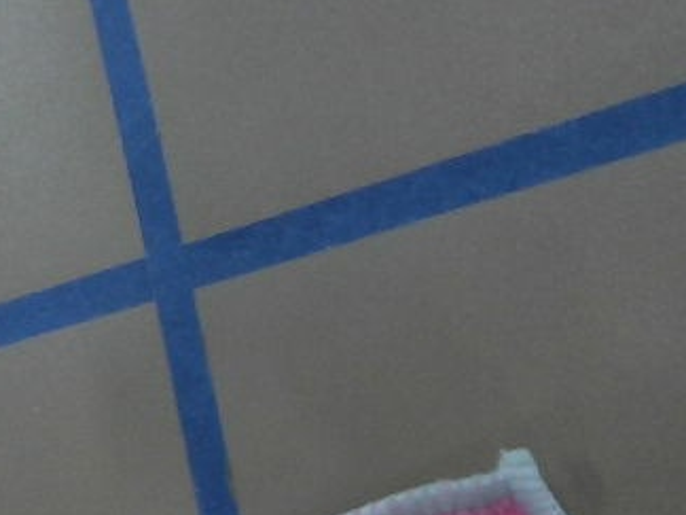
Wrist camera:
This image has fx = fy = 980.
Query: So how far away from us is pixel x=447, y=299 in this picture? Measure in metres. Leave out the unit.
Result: 0.193
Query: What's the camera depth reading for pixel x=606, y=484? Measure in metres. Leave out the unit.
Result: 0.180
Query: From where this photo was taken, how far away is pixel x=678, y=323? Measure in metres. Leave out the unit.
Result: 0.175
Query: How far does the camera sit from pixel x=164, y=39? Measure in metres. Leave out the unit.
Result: 0.221
